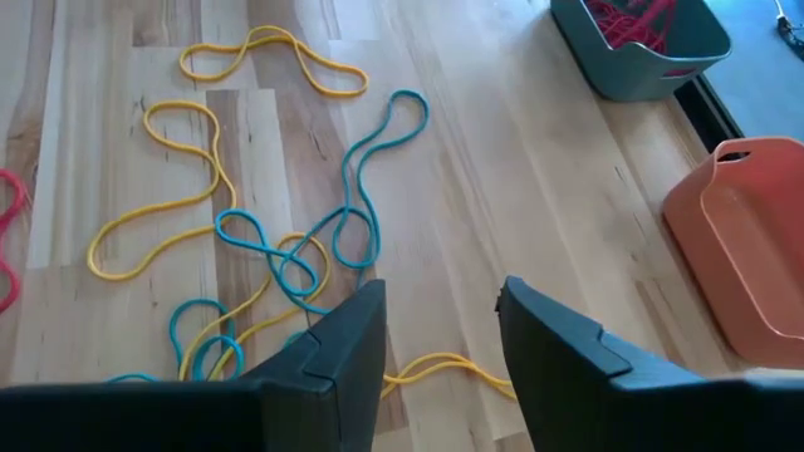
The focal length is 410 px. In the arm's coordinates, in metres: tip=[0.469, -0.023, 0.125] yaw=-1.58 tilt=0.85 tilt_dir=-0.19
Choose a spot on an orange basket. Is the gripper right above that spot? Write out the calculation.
Orange basket: pixel (733, 206)
Where the gripper would land: (381, 364)
Gap right in the image ≈ 0.282 m
Gap up in the image ≈ 0.130 m
Image right, in the arm's axes = (cos(yaw), sin(yaw)) = (cos(-1.58), sin(-1.58)) = (-0.009, -1.000)
Image up, in the arm's axes = (-sin(yaw), cos(yaw)) = (1.000, -0.009)
Move = gap right × image right + gap up × image up = 0.282 × (-0.009, -1.000) + 0.130 × (1.000, -0.009) = (0.127, -0.283) m
Goal = tip + move = (0.469, -0.023) + (0.127, -0.283) = (0.596, -0.306) m
Distance to move = √(0.127² + (-0.283)²) = 0.310 m
Lined up (within 0.02 m)? 0.310 ≥ 0.02, so no
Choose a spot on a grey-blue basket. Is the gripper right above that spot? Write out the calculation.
Grey-blue basket: pixel (632, 74)
Where the gripper would land: (381, 364)
Gap right in the image ≈ 0.190 m
Gap up in the image ≈ 0.223 m
Image right, in the arm's axes = (cos(yaw), sin(yaw)) = (cos(-1.58), sin(-1.58)) = (-0.009, -1.000)
Image up, in the arm's axes = (-sin(yaw), cos(yaw)) = (1.000, -0.009)
Move = gap right × image right + gap up × image up = 0.190 × (-0.009, -1.000) + 0.223 × (1.000, -0.009) = (0.221, -0.192) m
Goal = tip + move = (0.469, -0.023) + (0.221, -0.192) = (0.690, -0.215) m
Distance to move = √(0.221² + (-0.192)²) = 0.293 m
Lined up (within 0.02 m)? 0.293 ≥ 0.02, so no
